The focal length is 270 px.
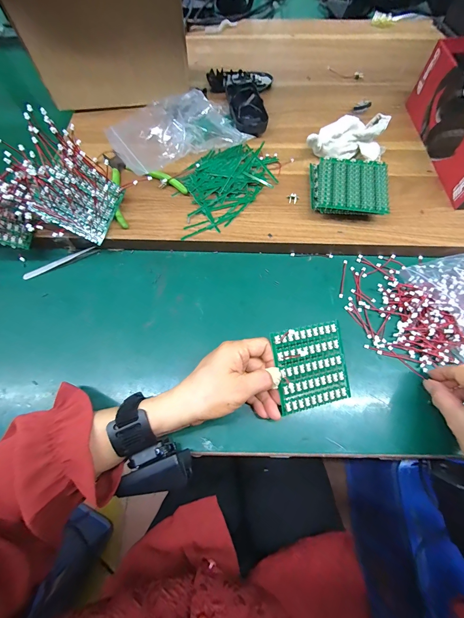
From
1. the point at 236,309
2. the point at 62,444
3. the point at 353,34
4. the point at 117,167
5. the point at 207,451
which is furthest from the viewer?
the point at 353,34

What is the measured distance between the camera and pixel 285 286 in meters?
0.359

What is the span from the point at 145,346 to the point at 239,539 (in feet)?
0.968

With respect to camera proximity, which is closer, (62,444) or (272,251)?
(62,444)

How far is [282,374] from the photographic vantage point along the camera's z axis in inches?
11.05

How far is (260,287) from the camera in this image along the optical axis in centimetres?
36.0

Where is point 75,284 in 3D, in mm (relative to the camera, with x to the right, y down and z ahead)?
(-215, -34, 370)

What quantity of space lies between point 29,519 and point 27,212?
0.307 meters

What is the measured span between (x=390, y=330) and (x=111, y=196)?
0.403 metres

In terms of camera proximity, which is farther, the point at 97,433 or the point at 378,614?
the point at 378,614

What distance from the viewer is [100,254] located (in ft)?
1.274

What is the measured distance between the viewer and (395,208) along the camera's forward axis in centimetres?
37.7

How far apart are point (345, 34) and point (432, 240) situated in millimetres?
523

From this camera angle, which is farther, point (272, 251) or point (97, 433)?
point (272, 251)

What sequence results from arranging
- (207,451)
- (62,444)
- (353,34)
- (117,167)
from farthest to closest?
(353,34) → (117,167) → (207,451) → (62,444)

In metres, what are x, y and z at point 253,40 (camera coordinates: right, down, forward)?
(0.045, -0.558, 0.557)

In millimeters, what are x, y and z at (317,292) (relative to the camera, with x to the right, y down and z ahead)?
(114, -22, 356)

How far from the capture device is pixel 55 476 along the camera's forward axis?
0.229 m

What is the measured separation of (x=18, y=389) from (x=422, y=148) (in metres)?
0.661

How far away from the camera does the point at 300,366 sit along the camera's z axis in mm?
289

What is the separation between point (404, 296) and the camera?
0.343 m

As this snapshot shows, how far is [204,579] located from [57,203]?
0.433 meters

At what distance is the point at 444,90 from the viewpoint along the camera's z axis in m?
0.378
